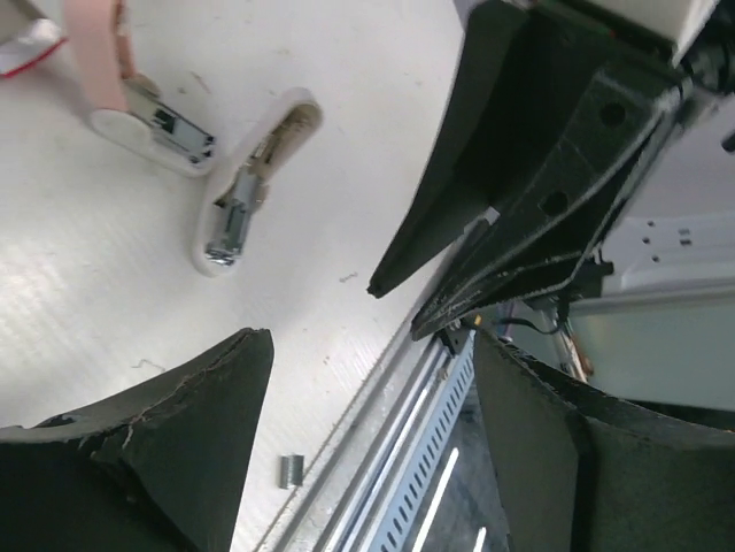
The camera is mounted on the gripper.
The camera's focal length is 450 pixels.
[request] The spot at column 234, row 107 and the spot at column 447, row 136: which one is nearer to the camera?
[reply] spot at column 447, row 136
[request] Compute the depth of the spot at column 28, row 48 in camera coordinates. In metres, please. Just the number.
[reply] 0.188
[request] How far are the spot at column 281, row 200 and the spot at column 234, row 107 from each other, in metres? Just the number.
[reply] 0.065
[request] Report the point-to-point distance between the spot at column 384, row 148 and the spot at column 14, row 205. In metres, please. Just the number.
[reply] 0.299
